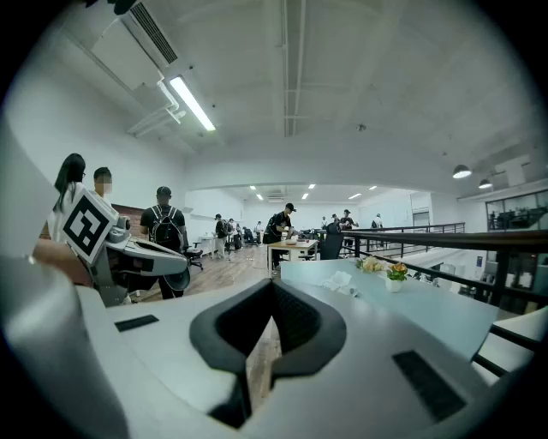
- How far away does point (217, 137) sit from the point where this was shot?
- It's roughly 2.68 m from the lens.
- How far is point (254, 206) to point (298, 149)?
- Around 2.97 m, point to point.
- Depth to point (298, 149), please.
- The depth is 2.88 m.
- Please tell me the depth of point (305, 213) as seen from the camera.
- It's roughly 5.00 m from the lens.
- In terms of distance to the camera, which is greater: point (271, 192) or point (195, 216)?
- Farther: point (271, 192)
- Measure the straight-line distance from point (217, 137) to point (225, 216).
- approx 3.09 m
